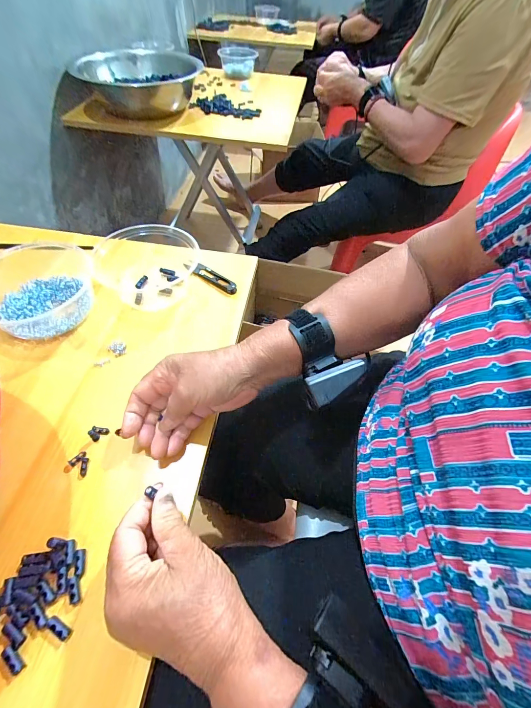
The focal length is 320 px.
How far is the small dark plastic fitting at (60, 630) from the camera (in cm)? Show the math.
Endpoints: (46, 617), (68, 638)
Actual span ≈ 2.3 cm
Span in pixels = sqrt((68 - 46)^2 + (638 - 617)^2) = 30 px
Depth = focal length * actual span / span in pixels = 320 * 2.3 / 30 = 24.5 cm
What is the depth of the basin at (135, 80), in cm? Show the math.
Endpoints: (66, 69), (197, 76)
Actual span ≈ 33.3 cm
Span in pixels = sqrt((197 - 66)^2 + (76 - 69)^2) = 131 px
Depth = focal length * actual span / span in pixels = 320 * 33.3 / 131 = 81.3 cm
